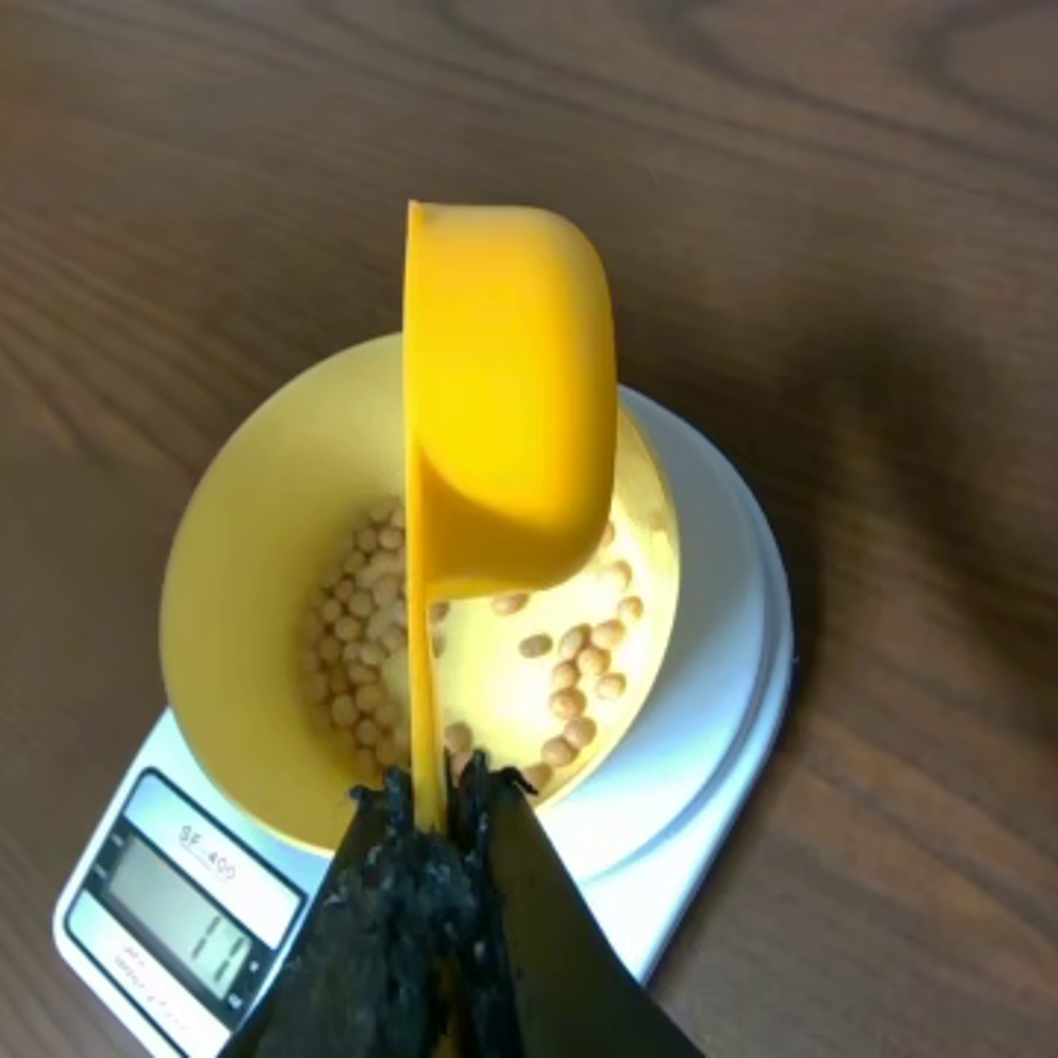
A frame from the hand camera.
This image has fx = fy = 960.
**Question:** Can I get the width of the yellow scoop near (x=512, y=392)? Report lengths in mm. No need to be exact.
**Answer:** 29

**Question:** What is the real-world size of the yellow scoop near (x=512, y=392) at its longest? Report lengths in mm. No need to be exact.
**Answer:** 55

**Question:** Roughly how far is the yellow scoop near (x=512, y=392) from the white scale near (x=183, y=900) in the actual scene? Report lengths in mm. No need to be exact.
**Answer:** 200

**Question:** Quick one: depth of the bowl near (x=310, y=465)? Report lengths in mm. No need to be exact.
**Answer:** 246

